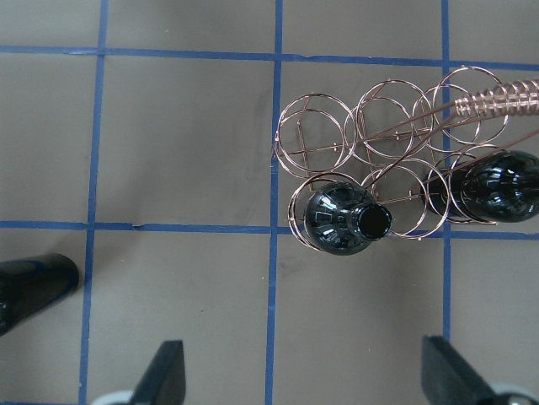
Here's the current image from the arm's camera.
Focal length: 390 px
The forward distance from the fingertips along the gripper's axis to the coiled handle is 6.5 cm.
The gripper's vertical error to the coiled handle, expressed in its own frame, is 11.2 cm up.
The left/right displacement of the coiled handle relative to the tool tip is 12.5 cm right.
